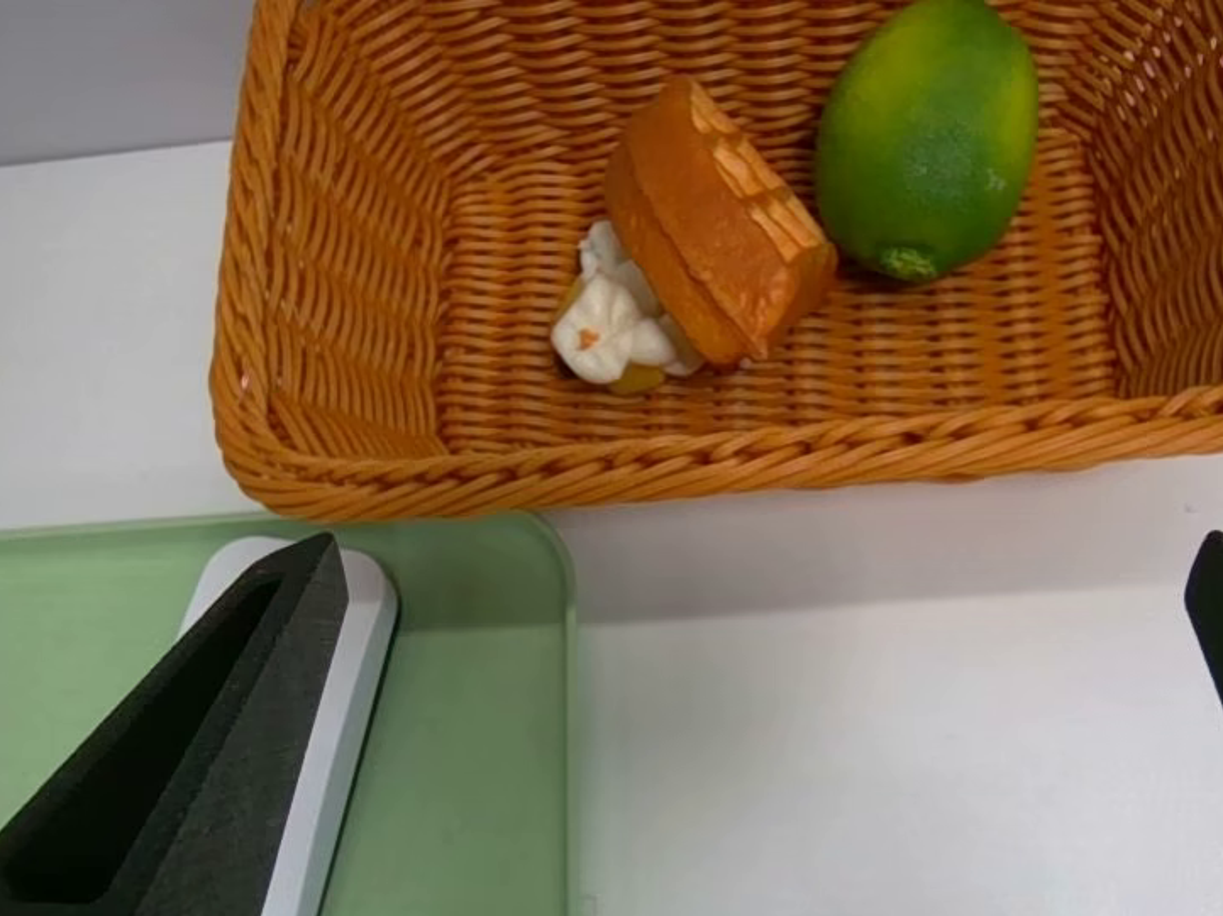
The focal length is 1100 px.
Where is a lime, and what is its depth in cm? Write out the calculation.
Location: (925, 132)
Endpoints: (822, 120), (1032, 155)
Size in pixels = sqrt((1032 - 822)**2 + (155 - 120)**2) = 213 px
Physical size ~ 6.2 cm
Depth = focal length * physical size / size in pixels = 1100 * 6.2 / 213 = 32.0 cm
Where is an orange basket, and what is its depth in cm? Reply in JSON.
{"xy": [1152, 332], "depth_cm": 33.1}
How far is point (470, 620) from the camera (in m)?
0.358
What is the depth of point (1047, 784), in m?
0.325
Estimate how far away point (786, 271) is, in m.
0.290
